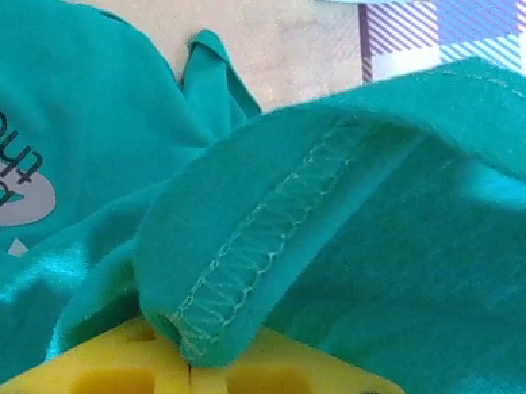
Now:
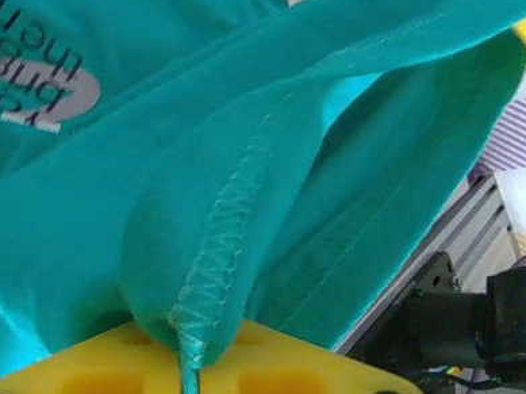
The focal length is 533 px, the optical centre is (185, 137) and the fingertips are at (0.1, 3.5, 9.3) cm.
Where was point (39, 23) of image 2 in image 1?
[3, 112]
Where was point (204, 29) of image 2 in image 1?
[181, 143]
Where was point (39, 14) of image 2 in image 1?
[7, 101]
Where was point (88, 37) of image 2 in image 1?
[55, 136]
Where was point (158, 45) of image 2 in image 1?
[131, 157]
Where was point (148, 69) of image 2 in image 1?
[114, 188]
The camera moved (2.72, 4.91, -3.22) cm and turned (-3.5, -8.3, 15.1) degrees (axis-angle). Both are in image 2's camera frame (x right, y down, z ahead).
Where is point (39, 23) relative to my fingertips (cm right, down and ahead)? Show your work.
Same point in image 1: (3, 112)
Lens distortion: small
Corrected for the turn = (3, 112) rotated by (3.5, 8.3, -15.1) degrees = (80, 118)
Disparity in y = 118 - 23 = 95 px
Pixels from centre = 118 - 137 = -19 px
Depth = (focal length × move down - pixels from centre × move ahead) / disparity = (533 × 4.91 - (-19) × (-3.22)) / 95 = (2617.03 - 61.18) / 95 = 2555.85 / 95 = 26.9 cm
Right of the camera = (x - centre x) × depth / focal length = (39 - 185) × 26.9 / 533 = -7.4 cm
Down from the camera = (y - centre y) × depth / focal length = (23 - 137) × 26.9 / 533 = -5.8 cm
Offset = (right, down, depth) - fingertips = (-7.4, -5.8, 26.9) - (0.1, 3.5, 9.3) = (-7.5, -9.3, 17.6) cm
Between the fingers? no
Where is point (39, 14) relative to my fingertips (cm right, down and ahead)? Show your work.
Same point in image 1: (7, 101)
Lens distortion: small
Corrected for the turn = (7, 101) rotated by (3.5, 8.3, -15.1) degrees = (81, 107)
Disparity in y = 107 - 14 = 93 px
Pixels from centre = 107 - 137 = -30 px
Depth = (focal length × move down - pixels from centre × move ahead) / disparity = (533 × 4.91 - (-30) × (-3.22)) / 93 = (2617.03 - 96.6) / 93 = 2520.43 / 93 = 27.1 cm
Right of the camera = (x - centre x) × depth / focal length = (39 - 185) × 27.1 / 533 = -7.4 cm
Down from the camera = (y - centre y) × depth / focal length = (14 - 137) × 27.1 / 533 = -6.3 cm
Offset = (right, down, depth) - fingertips = (-7.4, -6.3, 27.1) - (0.1, 3.5, 9.3) = (-7.5, -9.8, 17.8) cm
Between the fingers? no
